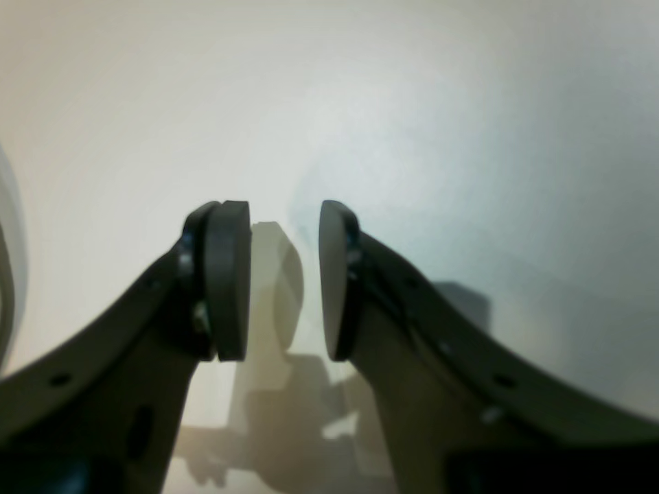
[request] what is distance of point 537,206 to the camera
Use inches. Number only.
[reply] 5.5
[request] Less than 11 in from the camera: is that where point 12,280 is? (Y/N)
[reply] Y.
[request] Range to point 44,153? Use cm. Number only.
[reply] 15.6
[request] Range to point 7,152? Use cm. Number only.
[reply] 15.9
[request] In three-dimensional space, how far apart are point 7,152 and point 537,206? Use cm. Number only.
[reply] 22.1
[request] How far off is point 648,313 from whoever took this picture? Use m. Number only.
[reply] 0.136
